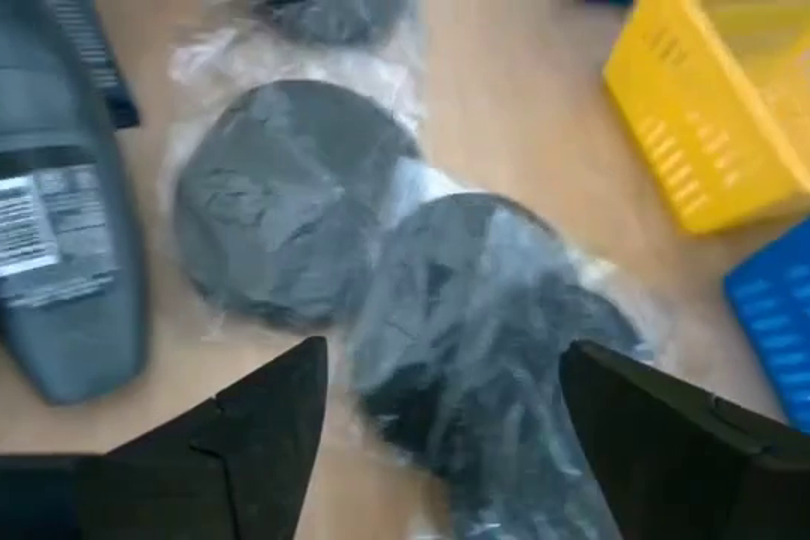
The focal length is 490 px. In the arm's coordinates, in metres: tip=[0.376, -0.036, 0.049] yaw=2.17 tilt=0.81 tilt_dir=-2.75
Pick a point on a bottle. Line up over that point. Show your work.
Bottle: at (11, 119)
Spot straight below the gripper: (394, 393)
Error right in the picture ≈ -0.108 m
Error up in the picture ≈ 0.057 m
Picture right, in the arm's axes = (cos(yaw), sin(yaw)) = (cos(2.17), sin(2.17)) = (-0.564, 0.826)
Picture up, in the arm's axes = (-sin(yaw), cos(yaw)) = (-0.826, -0.564)
Move = error right × picture right + error up × picture up = -0.108 × (-0.564, 0.826) + 0.057 × (-0.826, -0.564) = (0.014, -0.121) m
Goal = tip + move = (0.376, -0.036) + (0.014, -0.121) = (0.390, -0.157) m
Distance to move = √(0.014² + (-0.121)²) = 0.122 m
Lined up to begin with (within 0.02 m)? 0.122 ≥ 0.02, so no
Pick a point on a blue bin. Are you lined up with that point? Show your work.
Blue bin: at (801, 285)
Spot straight below the gripper: (394, 393)
Error right in the picture ≈ 0.143 m
Error up in the picture ≈ 0.038 m
Picture right, in the arm's axes = (cos(yaw), sin(yaw)) = (cos(2.17), sin(2.17)) = (-0.564, 0.826)
Picture up, in the arm's axes = (-sin(yaw), cos(yaw)) = (-0.826, -0.564)
Move = error right × picture right + error up × picture up = 0.143 × (-0.564, 0.826) + 0.038 × (-0.826, -0.564) = (-0.112, 0.097) m
Goal = tip + move = (0.376, -0.036) + (-0.112, 0.097) = (0.264, 0.061) m
Distance to move = √((-0.112)² + 0.097²) = 0.148 m
Lined up (within 0.02 m)? 0.148 ≥ 0.02, so no
